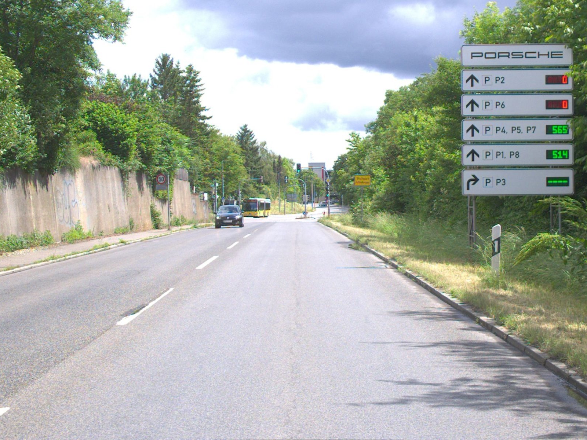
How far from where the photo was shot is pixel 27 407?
9301 millimetres

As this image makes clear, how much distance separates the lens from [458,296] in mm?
19061

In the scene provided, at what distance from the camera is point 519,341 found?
13.3 meters

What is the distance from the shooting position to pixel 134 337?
13.8 metres

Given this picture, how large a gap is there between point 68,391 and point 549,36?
883 inches

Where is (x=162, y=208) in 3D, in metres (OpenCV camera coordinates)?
(-7.85, -0.70, 75.56)

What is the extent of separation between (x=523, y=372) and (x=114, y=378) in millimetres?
3607

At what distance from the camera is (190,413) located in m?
9.02

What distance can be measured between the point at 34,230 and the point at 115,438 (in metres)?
32.5

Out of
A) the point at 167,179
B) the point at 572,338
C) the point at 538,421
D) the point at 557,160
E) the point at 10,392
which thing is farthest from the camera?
the point at 167,179

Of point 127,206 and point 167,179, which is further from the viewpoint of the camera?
point 167,179

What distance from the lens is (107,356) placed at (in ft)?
40.0

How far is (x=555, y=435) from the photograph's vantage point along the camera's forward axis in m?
8.31

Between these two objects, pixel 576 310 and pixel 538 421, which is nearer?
pixel 538 421

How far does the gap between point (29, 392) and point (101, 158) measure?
45406 mm

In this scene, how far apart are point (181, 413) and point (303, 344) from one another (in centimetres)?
422

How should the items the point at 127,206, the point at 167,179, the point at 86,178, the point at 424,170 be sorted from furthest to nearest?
the point at 167,179 > the point at 424,170 > the point at 127,206 > the point at 86,178

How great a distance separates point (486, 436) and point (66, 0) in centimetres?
3956

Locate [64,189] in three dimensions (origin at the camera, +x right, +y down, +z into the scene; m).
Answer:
(-8.29, -1.11, 45.64)

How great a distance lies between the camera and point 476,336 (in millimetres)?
14192

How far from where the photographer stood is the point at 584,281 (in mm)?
20336

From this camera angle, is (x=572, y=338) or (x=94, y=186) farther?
(x=94, y=186)

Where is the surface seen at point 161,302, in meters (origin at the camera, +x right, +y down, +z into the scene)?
(-1.94, 1.21, 18.51)
